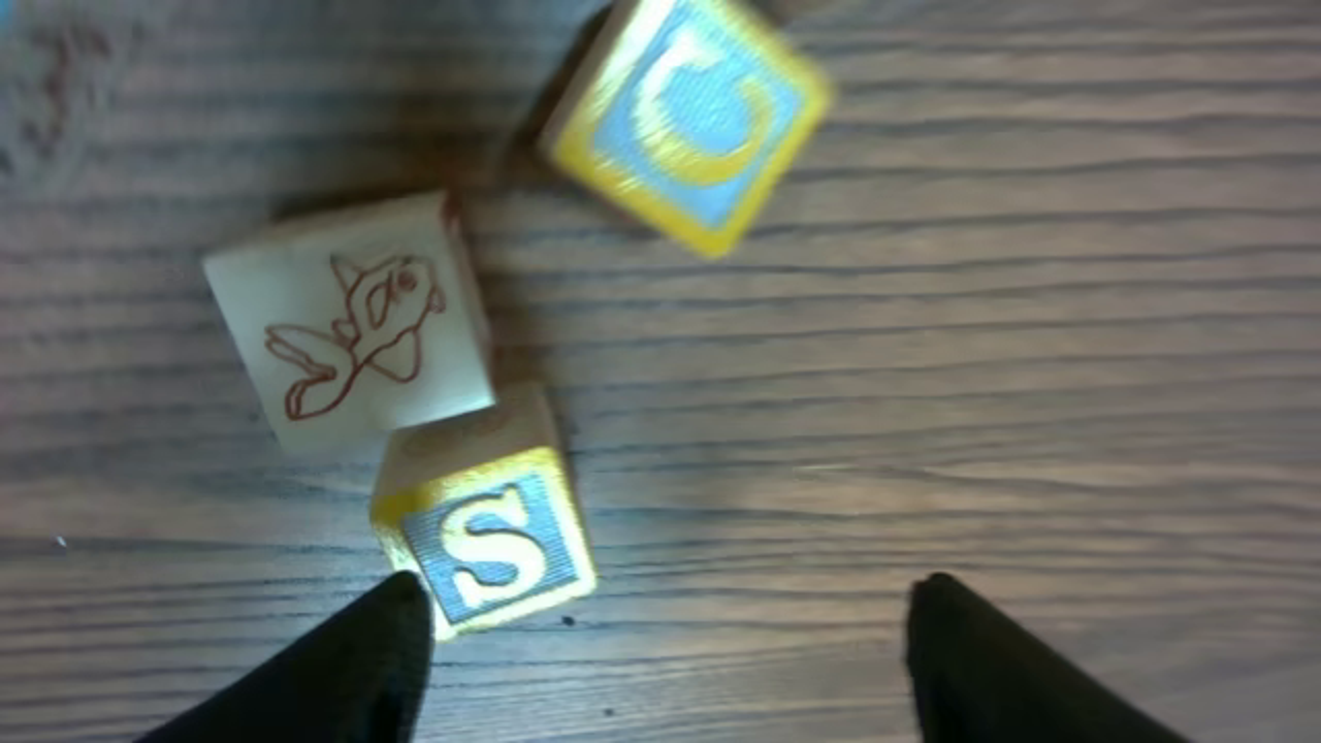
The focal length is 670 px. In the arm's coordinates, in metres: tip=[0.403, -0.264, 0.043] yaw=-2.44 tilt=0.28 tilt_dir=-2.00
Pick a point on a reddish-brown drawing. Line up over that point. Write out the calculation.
Reddish-brown drawing: at (393, 289)
Spot straight below the gripper: (600, 460)
Offset right in the image ≈ -0.032 m
Offset up in the image ≈ 0.044 m
Image right, in the arm's axes = (cos(yaw), sin(yaw)) = (cos(-2.44), sin(-2.44)) = (-0.764, -0.645)
Image up, in the arm's axes = (-sin(yaw), cos(yaw)) = (0.645, -0.764)
Move = offset right × image right + offset up × image up = -0.032 × (-0.764, -0.645) + 0.044 × (0.645, -0.764) = (0.053, -0.013) m
Target = tip + move = (0.403, -0.264) + (0.053, -0.013) = (0.456, -0.277) m
Distance to move = √(0.053² + (-0.013)²) = 0.055 m
Lined up before the move (within 0.02 m)? 0.055 ≥ 0.02, so no
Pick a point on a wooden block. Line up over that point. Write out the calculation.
Wooden block: at (475, 506)
Spot straight below the gripper: (600, 460)
Offset right in the image ≈ -0.023 m
Offset up in the image ≈ 0.009 m (as if seen from straight overhead; perspective puts the point's pixel below the landing spot)
Image right, in the arm's axes = (cos(yaw), sin(yaw)) = (cos(-2.44), sin(-2.44)) = (-0.764, -0.645)
Image up, in the arm's axes = (-sin(yaw), cos(yaw)) = (0.645, -0.764)
Move = offset right × image right + offset up × image up = -0.023 × (-0.764, -0.645) + 0.009 × (0.645, -0.764) = (0.023, 0.008) m
Target = tip + move = (0.403, -0.264) + (0.023, 0.008) = (0.426, -0.256) m
Distance to move = √(0.023² + 0.008²) = 0.024 m
Lined up before the move (within 0.02 m)? 0.024 ≥ 0.02, so no
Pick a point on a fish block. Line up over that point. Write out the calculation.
Fish block: at (345, 289)
Spot straight below the gripper: (600, 460)
Offset right in the image ≈ -0.037 m
Offset up in the image ≈ 0.044 m
Image right, in the arm's axes = (cos(yaw), sin(yaw)) = (cos(-2.44), sin(-2.44)) = (-0.764, -0.645)
Image up, in the arm's axes = (-sin(yaw), cos(yaw)) = (0.645, -0.764)
Move = offset right × image right + offset up × image up = -0.037 × (-0.764, -0.645) + 0.044 × (0.645, -0.764) = (0.057, -0.010) m
Target = tip + move = (0.403, -0.264) + (0.057, -0.010) = (0.460, -0.274) m
Distance to move = √(0.057² + (-0.010)²) = 0.058 m
Lined up before the move (within 0.02 m)? 0.058 ≥ 0.02, so no
